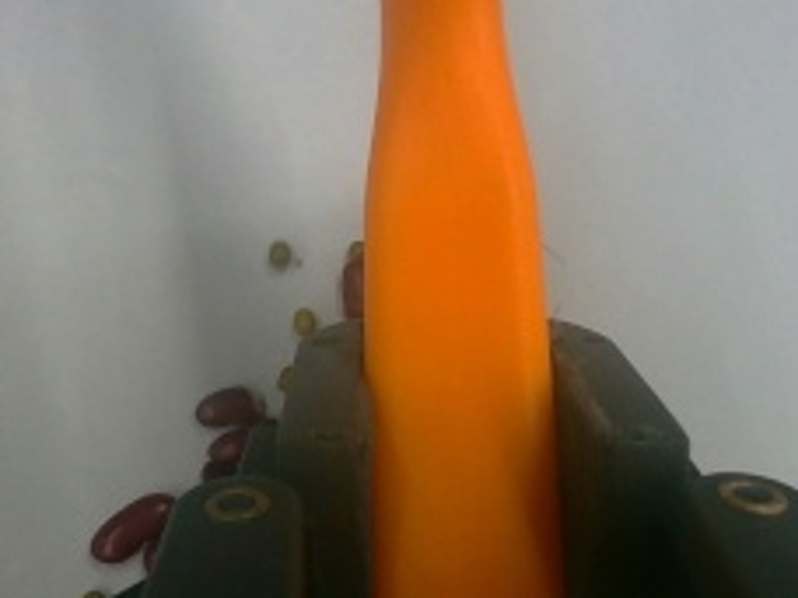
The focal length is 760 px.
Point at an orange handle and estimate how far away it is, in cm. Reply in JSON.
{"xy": [470, 578], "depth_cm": 8.1}
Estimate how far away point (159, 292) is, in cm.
14.4
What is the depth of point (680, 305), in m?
0.182
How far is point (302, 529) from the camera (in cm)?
7.0
